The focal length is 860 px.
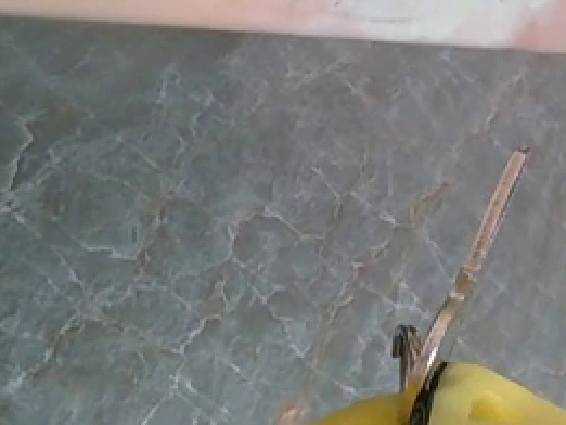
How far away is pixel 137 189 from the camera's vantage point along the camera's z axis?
22.5cm

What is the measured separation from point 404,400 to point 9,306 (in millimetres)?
127

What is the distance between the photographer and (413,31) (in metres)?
0.111

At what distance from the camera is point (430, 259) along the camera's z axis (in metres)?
0.282

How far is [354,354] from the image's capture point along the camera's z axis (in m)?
0.246

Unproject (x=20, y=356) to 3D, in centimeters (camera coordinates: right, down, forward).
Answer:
(-5.3, 2.9, 19.1)

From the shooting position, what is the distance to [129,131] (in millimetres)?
231

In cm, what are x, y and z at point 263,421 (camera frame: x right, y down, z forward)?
(-0.4, 5.1, 21.9)

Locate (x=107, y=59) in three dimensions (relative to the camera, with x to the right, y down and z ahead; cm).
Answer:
(-4.7, -4.2, 23.6)

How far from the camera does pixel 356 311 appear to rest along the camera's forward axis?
0.830ft

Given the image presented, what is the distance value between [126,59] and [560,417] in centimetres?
18.4

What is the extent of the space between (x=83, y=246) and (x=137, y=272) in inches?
0.57

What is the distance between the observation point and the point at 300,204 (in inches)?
10.12

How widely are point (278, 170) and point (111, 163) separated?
5.4cm

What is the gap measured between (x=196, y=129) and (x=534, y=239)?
149mm

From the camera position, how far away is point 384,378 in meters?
0.249

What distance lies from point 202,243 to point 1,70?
65 millimetres

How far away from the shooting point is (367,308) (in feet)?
0.842
